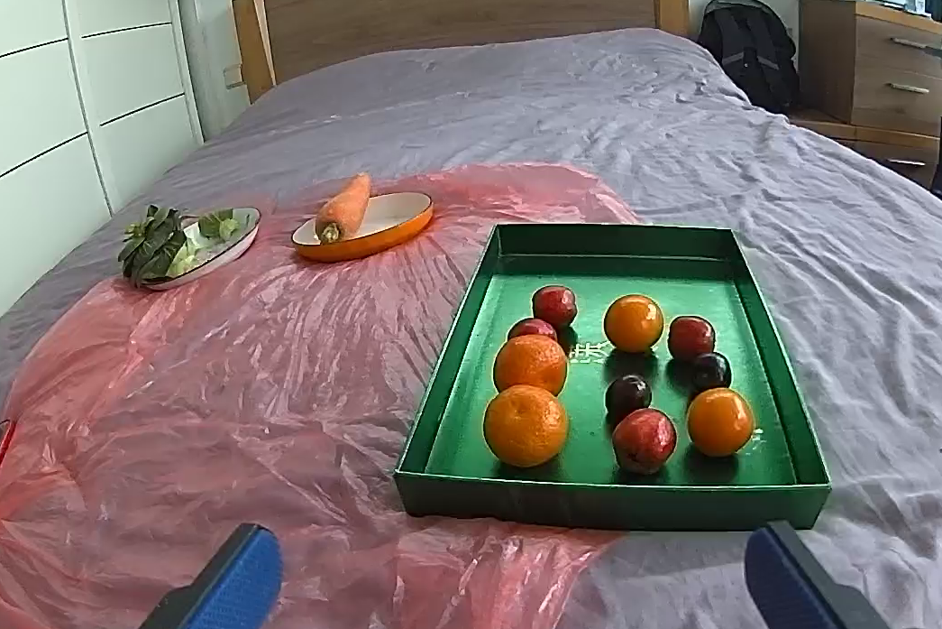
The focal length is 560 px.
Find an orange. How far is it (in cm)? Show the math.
Position in the image: (526, 426)
Endpoints: (483, 425), (568, 425)
Size in the image = 568 − 483 = 85 px
Physical size ≈ 4.5 cm
Depth = focal length × physical size ÷ size in the image = 560 × 4.5 ÷ 85 = 29.6 cm
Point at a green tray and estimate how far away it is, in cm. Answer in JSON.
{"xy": [691, 271], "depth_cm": 47.2}
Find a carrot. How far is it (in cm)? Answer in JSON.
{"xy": [341, 217], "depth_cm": 57.9}
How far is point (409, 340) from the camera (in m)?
0.412
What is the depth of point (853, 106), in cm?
137.5
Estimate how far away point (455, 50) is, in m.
1.418
